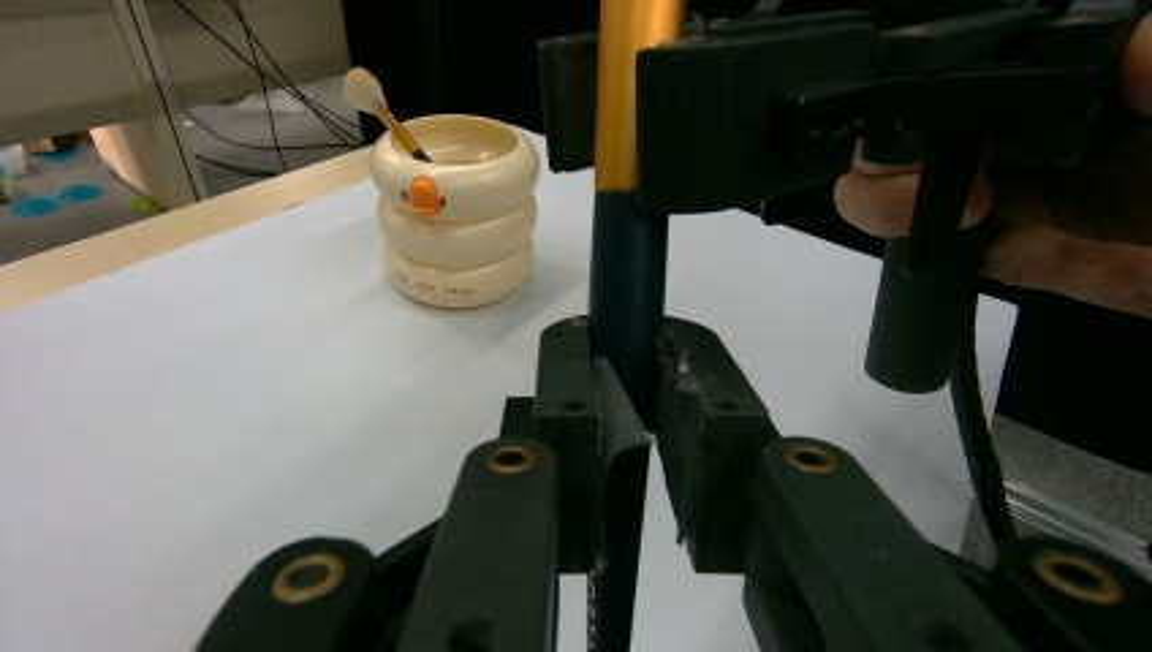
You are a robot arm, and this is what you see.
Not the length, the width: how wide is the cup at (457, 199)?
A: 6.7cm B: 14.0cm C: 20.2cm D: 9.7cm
D

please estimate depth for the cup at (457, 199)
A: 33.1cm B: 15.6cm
A

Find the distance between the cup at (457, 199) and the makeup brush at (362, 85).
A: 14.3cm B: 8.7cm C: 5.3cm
B

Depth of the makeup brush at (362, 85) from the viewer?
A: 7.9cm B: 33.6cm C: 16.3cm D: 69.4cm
B

